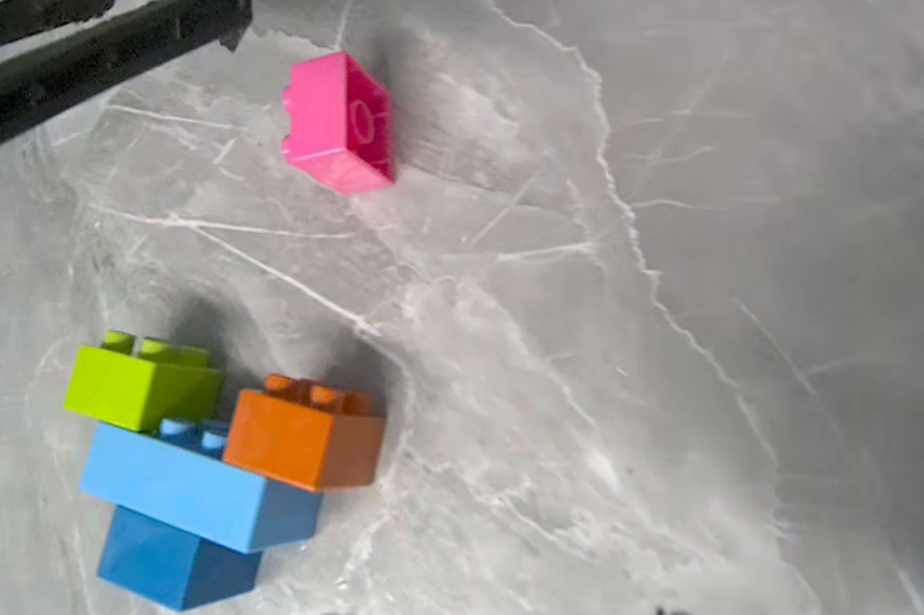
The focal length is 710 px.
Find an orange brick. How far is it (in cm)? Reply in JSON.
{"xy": [303, 433], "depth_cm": 19.3}
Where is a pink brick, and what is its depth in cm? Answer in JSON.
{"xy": [339, 104], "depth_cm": 21.4}
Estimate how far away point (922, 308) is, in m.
0.181
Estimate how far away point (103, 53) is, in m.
0.126
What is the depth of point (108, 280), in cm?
27.1
